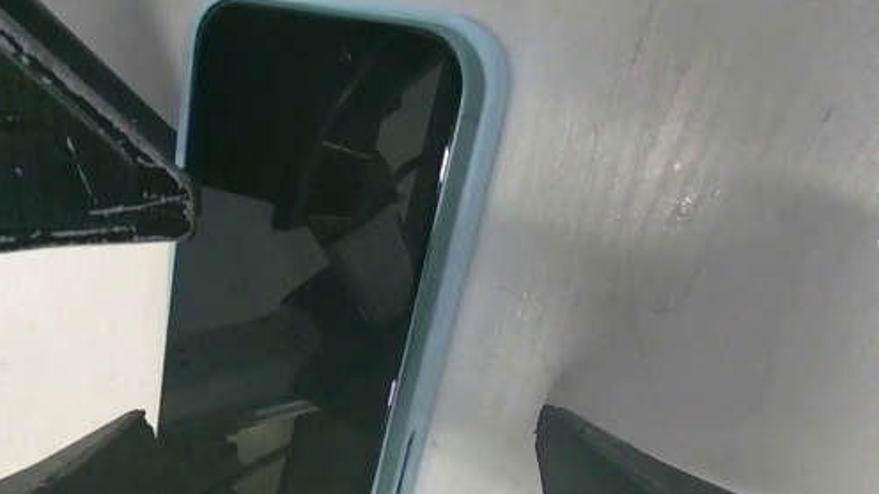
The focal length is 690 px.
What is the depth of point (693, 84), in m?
0.12
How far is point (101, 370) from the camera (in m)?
0.22
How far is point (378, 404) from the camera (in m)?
0.15
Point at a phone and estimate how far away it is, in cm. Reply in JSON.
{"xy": [341, 117], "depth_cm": 14.2}
